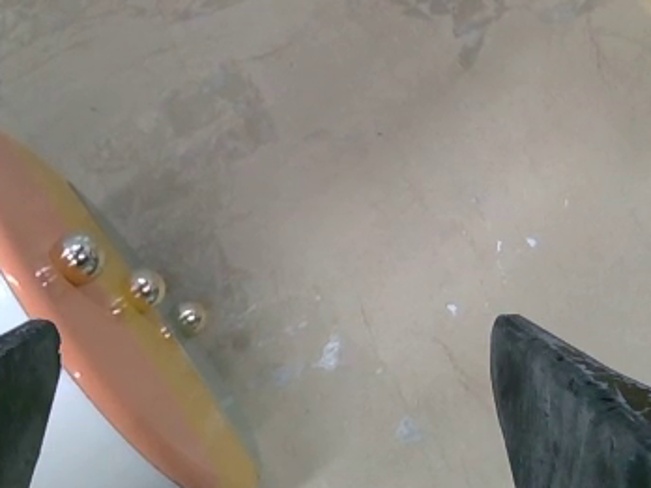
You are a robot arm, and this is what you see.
> Need depth of pixel (x=287, y=43) from the camera. Answer in mm.
565
> distance camera pixel (x=53, y=6)
Answer in mm.
600
> Estimate the distance that separates pixel (x=201, y=64) and pixel (x=324, y=356). Answer in mm.
249
> What is the Euclidean distance between pixel (x=358, y=161) and pixel (x=53, y=6)? Answer in mm.
298
> Is pixel (x=358, y=161) or is pixel (x=8, y=161) the farther one from the camera?
pixel (x=358, y=161)
